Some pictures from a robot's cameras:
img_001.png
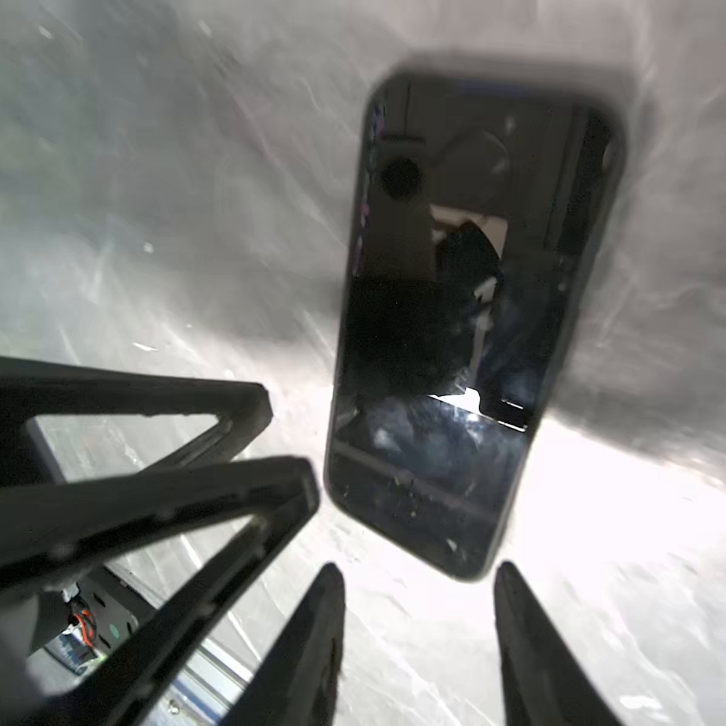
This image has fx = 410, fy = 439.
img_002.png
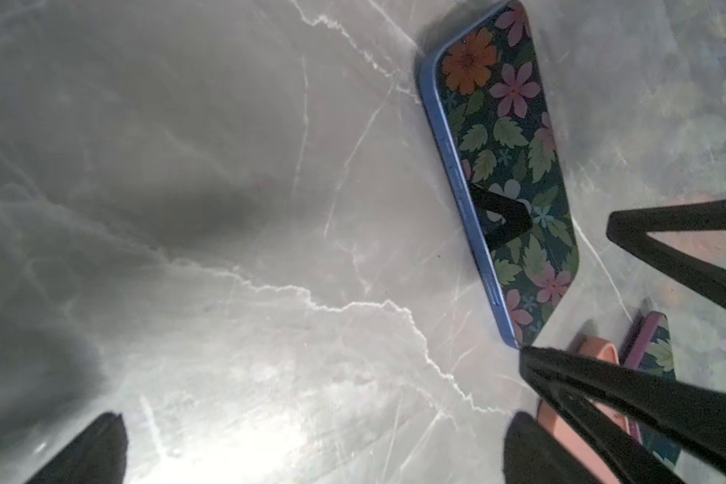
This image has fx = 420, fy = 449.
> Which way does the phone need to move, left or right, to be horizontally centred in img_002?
left
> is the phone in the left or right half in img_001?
right
